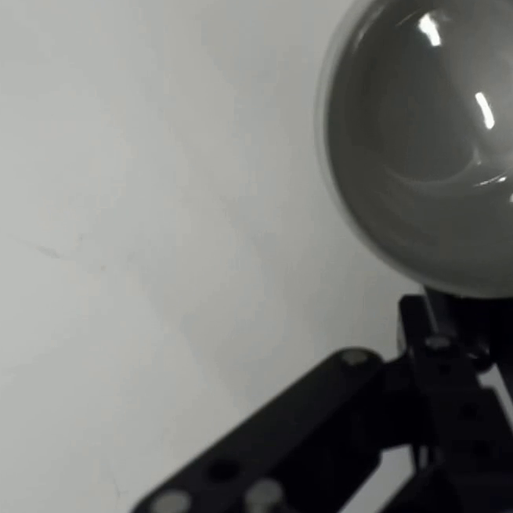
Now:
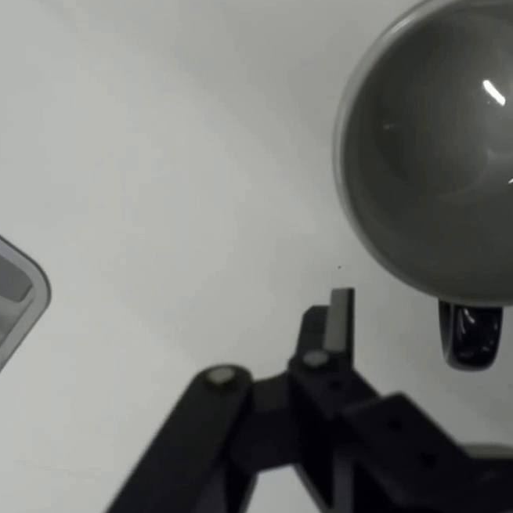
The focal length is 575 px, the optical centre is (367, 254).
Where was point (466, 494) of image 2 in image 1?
on the gripper
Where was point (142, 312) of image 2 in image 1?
[105, 31]
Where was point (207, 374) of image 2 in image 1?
on the gripper
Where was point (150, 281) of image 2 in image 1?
out of view
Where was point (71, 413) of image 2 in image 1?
out of view
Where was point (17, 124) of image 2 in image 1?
out of view
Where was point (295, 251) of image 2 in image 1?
[306, 2]
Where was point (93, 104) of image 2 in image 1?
out of view
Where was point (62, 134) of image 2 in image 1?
out of view
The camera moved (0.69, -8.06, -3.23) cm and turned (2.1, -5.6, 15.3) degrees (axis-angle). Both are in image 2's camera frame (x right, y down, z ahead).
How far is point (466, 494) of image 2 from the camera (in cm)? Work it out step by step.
Match in image 1: it moves with the camera, so can't triangulate
Depth ≈ 7.8 cm
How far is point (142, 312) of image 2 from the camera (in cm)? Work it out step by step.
Match in image 1: (105, 31)
Lens distortion: small
With the camera's turn undone = (105, 31) rotated by (-2.1, 5.6, -15.3) degrees = (129, 129)
Shift in y = 129 − 312 = -183 px
Pixels from centre = 129 − 254 = -125 px
Depth = (focal length × move down − pixels from centre × move ahead) / shift = (575 × (-8.06) − (-125) × (-3.23)) / (-183) = (-4634.5 − 403.75) / (-183) = -5038.25 / (-183) = 27.5 cm
